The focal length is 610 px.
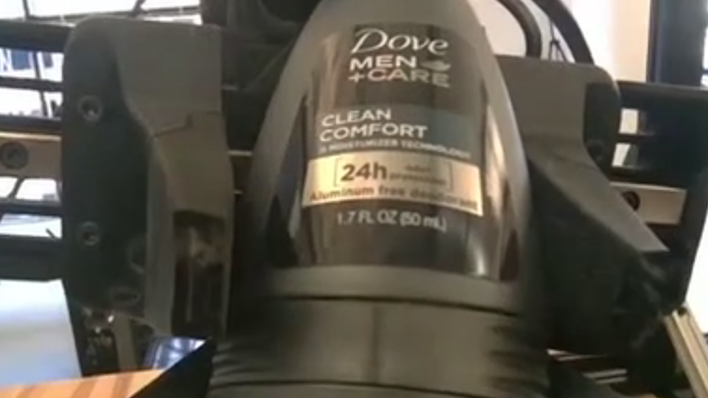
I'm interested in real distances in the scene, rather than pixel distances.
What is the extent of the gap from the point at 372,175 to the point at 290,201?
0.47 inches

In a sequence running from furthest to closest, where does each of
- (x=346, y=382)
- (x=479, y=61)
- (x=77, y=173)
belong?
(x=77, y=173) > (x=479, y=61) > (x=346, y=382)

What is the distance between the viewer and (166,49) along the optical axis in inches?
4.40

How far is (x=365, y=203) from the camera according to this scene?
8.0 centimetres

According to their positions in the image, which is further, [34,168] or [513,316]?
[34,168]

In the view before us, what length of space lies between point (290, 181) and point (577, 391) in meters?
0.048

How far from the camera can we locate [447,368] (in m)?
0.072

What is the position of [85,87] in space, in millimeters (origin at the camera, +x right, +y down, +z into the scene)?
(-51, -21, 113)

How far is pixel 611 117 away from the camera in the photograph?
0.134 metres

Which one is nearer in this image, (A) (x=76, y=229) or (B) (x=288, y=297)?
(B) (x=288, y=297)

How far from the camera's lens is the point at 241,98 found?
13.5 centimetres

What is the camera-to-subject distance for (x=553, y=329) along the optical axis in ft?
0.283

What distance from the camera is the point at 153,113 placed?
0.095 meters

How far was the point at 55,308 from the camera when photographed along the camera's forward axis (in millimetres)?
3175

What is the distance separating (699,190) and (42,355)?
298.6 cm

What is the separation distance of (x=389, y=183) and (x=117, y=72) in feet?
0.196

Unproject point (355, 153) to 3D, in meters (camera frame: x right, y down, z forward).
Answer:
(0.000, -0.006, 0.083)

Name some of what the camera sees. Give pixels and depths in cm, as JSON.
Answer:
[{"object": "dark grey deodorant stick", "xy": [395, 280], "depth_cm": 7.5}]
